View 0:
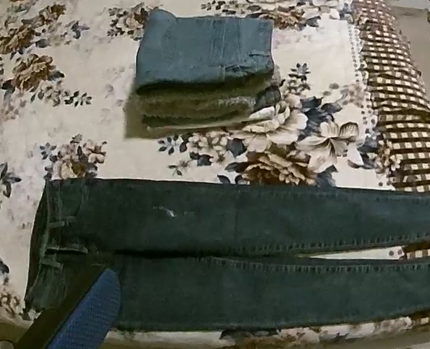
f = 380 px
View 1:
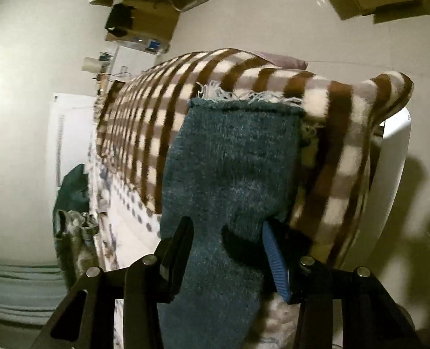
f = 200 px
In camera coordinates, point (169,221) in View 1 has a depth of 13.7 centimetres.
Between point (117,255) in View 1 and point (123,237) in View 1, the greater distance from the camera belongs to point (117,255) in View 1.
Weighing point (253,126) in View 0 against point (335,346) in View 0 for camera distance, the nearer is point (335,346) in View 0.
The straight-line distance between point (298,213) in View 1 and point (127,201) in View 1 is 19.4 centimetres.
